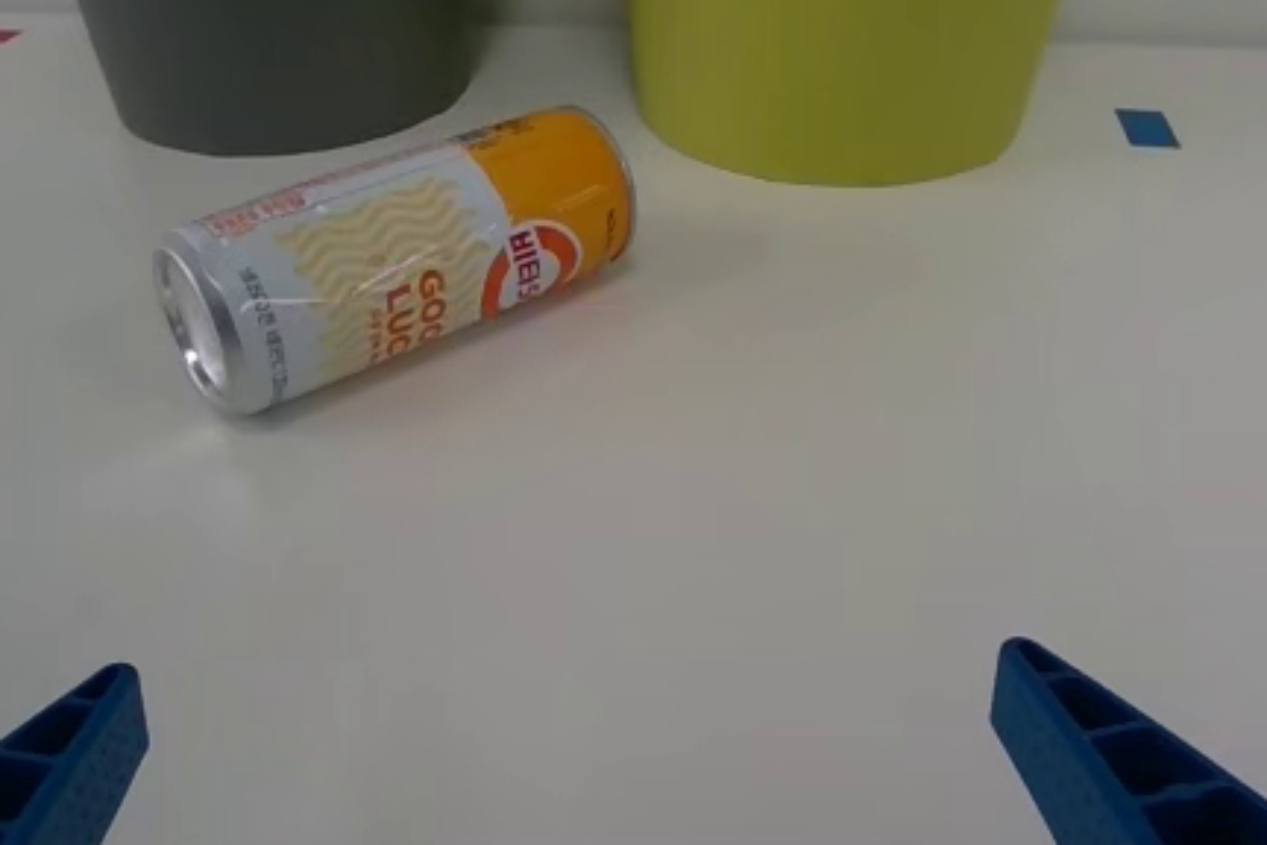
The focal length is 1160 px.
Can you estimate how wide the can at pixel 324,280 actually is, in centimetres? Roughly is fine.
5 cm
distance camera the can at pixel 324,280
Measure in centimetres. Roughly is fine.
30 cm
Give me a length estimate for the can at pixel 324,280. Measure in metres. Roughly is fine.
0.14 m
